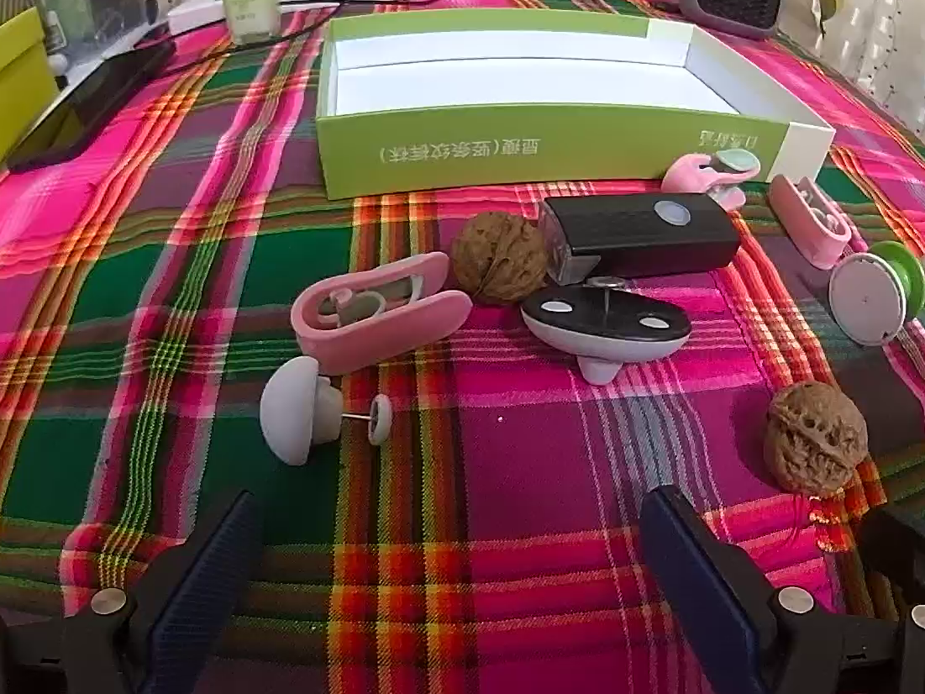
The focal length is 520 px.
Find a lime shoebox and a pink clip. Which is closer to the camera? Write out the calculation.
Lime shoebox: at (536, 118), depth: about 17.3 cm
Pink clip: at (354, 320), depth: about 14.0 cm
Comparison: 14.0 < 17.3
Answer: pink clip
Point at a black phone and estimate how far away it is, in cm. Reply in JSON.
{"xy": [74, 123], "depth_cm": 25.2}
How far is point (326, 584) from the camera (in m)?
0.106
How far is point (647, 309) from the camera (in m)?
0.133
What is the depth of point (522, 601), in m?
0.103
